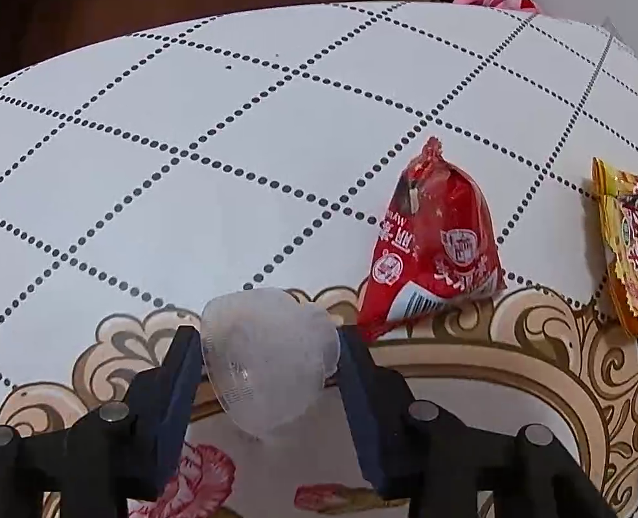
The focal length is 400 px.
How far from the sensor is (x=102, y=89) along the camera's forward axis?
0.152 meters

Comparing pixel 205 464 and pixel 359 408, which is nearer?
pixel 359 408

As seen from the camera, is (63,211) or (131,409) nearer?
(131,409)

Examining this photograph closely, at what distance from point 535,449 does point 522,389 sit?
0.076 meters

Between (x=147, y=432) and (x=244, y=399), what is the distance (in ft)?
0.168

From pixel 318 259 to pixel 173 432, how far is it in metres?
0.080

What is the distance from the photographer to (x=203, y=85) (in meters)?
0.157

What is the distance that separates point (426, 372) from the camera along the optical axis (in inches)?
5.32

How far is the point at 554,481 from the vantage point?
61mm

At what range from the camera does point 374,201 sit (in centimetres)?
15.0

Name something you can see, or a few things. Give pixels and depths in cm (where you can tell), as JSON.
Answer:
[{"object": "clear plastic cup", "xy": [268, 362]}, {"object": "table", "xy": [134, 195], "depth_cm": 14.0}]

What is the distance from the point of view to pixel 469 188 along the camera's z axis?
112 mm

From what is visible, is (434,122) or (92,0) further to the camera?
(92,0)

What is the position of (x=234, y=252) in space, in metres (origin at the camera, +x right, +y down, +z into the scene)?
(-0.030, -0.002, 0.139)

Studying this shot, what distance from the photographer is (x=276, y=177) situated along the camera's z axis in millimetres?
148

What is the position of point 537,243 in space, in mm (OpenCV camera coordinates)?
(96, -5, 154)

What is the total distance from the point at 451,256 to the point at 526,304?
0.192 ft

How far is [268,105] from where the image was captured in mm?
157
